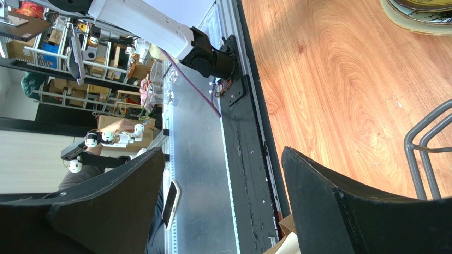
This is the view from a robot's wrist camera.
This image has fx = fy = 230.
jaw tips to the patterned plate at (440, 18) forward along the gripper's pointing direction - 151 mm
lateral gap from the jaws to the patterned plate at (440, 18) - Right 222 mm
